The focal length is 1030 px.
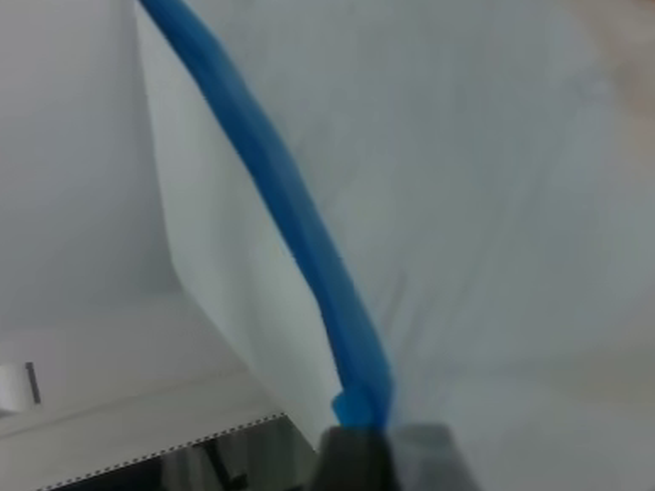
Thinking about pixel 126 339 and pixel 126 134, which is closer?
pixel 126 134

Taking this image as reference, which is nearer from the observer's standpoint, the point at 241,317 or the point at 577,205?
the point at 577,205

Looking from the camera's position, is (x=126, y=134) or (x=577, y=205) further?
(x=126, y=134)

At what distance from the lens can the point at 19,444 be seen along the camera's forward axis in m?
1.479

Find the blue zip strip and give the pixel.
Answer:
(271, 173)

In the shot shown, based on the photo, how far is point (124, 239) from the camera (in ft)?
3.075

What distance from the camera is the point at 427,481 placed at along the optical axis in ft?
0.330

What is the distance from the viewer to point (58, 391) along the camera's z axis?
1465mm

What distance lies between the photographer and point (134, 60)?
84.9cm

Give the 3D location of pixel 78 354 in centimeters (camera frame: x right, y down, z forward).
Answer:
(-34.5, 15.2, 145.0)

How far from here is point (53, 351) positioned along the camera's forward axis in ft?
4.719

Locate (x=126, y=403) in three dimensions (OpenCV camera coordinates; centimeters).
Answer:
(-29.1, 22.9, 150.7)

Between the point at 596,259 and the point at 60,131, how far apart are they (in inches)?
25.08

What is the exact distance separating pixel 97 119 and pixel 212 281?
0.203 m

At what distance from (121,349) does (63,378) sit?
0.087m

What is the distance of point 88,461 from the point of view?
152.5cm

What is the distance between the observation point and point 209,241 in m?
0.736
